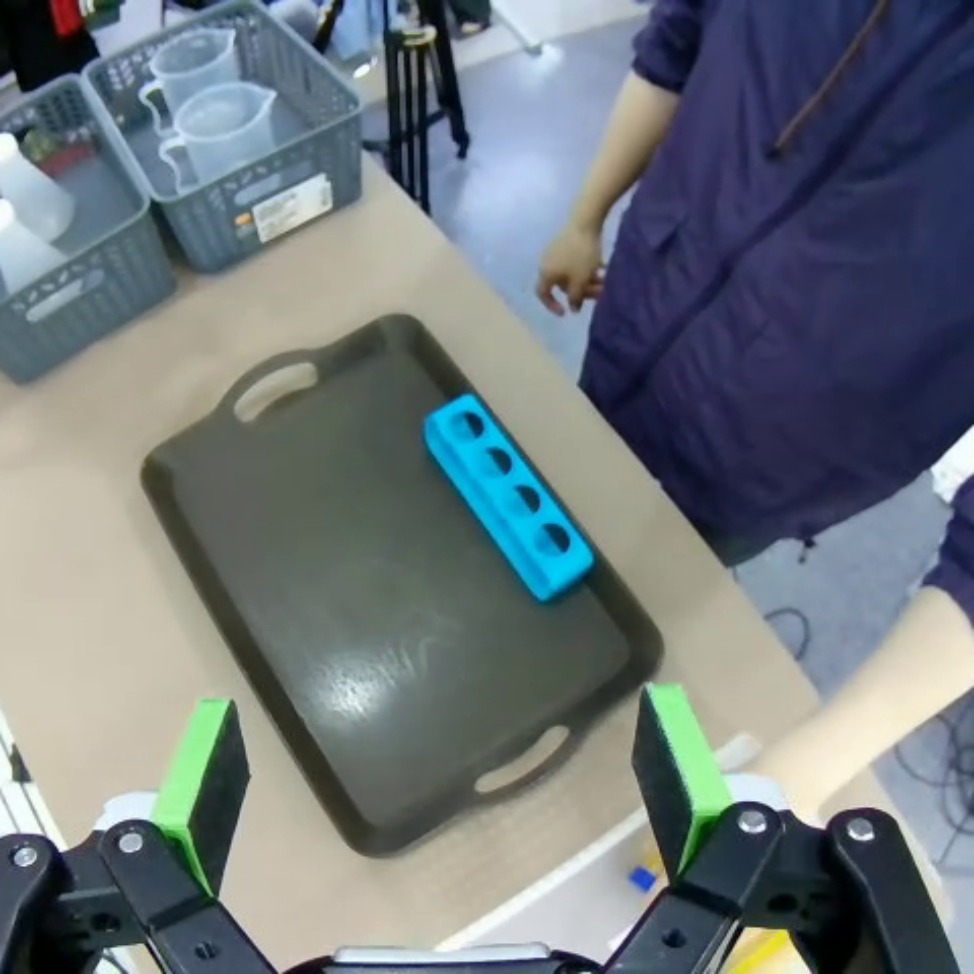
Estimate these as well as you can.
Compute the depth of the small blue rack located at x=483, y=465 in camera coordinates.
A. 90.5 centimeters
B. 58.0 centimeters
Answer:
B. 58.0 centimeters
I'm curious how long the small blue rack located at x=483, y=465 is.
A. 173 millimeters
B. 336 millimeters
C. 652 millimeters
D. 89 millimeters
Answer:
A. 173 millimeters
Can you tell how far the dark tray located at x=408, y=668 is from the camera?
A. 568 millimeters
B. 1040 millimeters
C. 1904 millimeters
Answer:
A. 568 millimeters
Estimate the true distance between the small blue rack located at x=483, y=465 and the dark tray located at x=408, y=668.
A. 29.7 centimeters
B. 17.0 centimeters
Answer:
B. 17.0 centimeters
